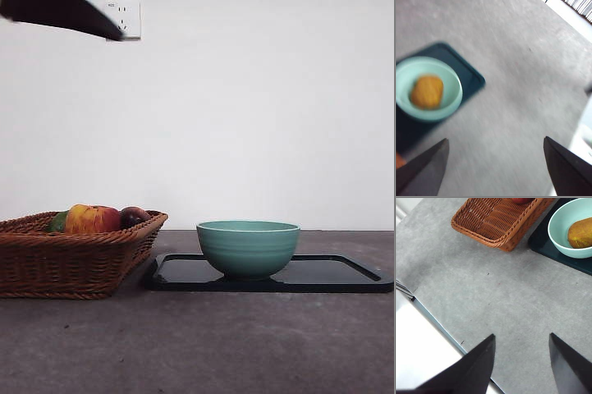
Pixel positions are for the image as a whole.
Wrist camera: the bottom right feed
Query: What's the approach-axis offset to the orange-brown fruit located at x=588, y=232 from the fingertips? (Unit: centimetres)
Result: 23.3 cm
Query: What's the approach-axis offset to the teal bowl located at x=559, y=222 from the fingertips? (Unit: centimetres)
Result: 28.1 cm
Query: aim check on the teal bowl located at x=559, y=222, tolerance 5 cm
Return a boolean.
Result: False
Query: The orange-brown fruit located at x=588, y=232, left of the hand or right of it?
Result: Right
